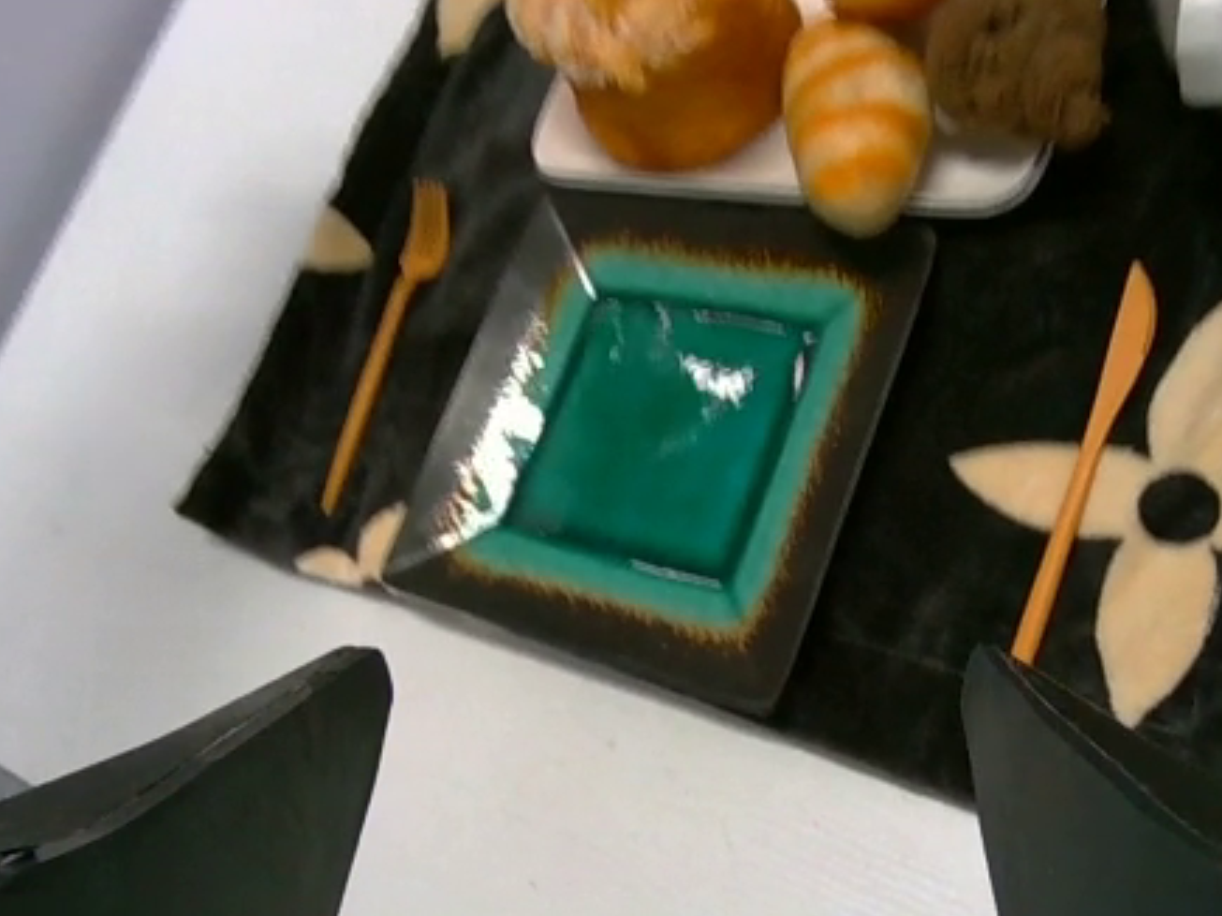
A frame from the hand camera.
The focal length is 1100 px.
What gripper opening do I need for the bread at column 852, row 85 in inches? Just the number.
2.2
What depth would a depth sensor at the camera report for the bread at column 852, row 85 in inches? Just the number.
17.0
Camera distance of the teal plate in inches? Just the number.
18.9
